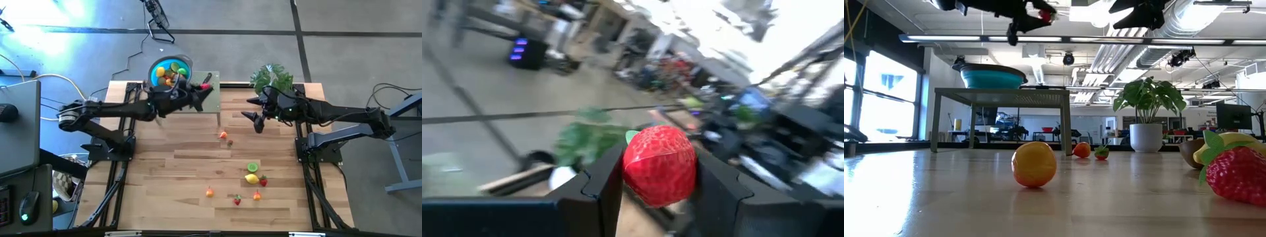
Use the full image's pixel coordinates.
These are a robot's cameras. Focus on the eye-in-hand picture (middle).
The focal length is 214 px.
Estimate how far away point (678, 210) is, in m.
0.67
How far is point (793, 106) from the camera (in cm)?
24.7
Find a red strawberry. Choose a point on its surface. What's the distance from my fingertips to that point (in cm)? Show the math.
Where the fingertips would meet: at (654, 157), depth ≈ 11.0 cm
Red strawberry: at (659, 165), depth ≈ 7.9 cm
Forward = object depth - fingertip depth = 7.9 - 11.0 = -3.1 cm
Right of the fingertips ≈ -0.1 cm
Down from the fingertips ≈ -0.2 cm
Distance = √(forward² + right² + down²) = √((-3.1)² + (-0.1)² + (-0.2)²) = 3.1 cm
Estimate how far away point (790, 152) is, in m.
0.25
